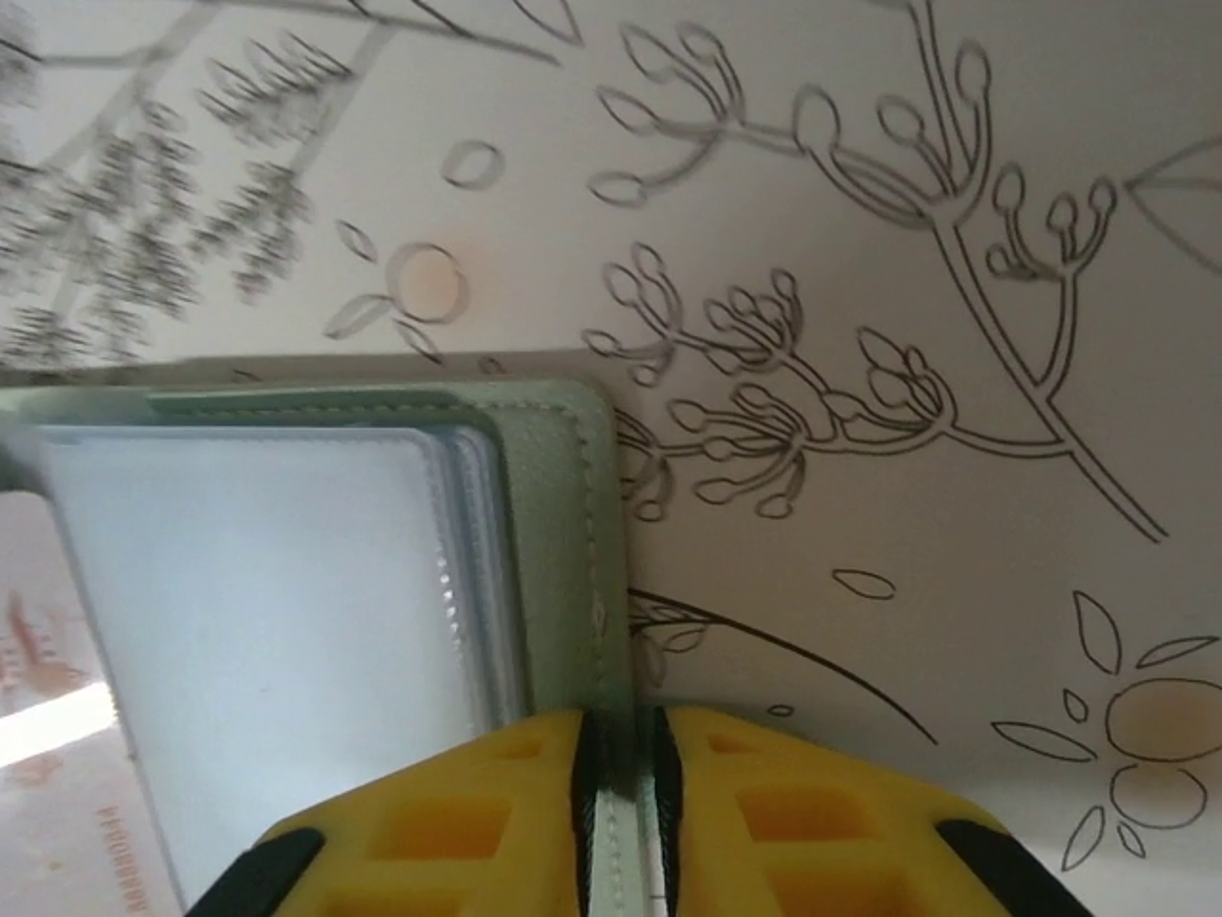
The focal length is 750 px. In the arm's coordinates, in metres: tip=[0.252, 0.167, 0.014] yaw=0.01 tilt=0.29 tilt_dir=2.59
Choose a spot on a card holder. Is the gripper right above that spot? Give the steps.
Card holder: at (575, 497)
Spot straight below the gripper: (627, 737)
Gap right in the image ≈ -0.006 m
Gap up in the image ≈ 0.032 m
Image right, in the arm's axes = (cos(yaw), sin(yaw)) = (cos(0.01), sin(0.01)) = (1.000, 0.010)
Image up, in the arm's axes = (-sin(yaw), cos(yaw)) = (-0.010, 1.000)
Move = gap right · image right + gap up · image up = -0.006 · (1.000, 0.010) + 0.032 · (-0.010, 1.000) = (-0.006, 0.032) m
Target = tip + move = (0.252, 0.167) + (-0.006, 0.032) = (0.246, 0.199) m
Distance to move = √((-0.006)² + 0.032²) = 0.033 m
Lined up (within 0.02 m)? 0.033 ≥ 0.02, so no
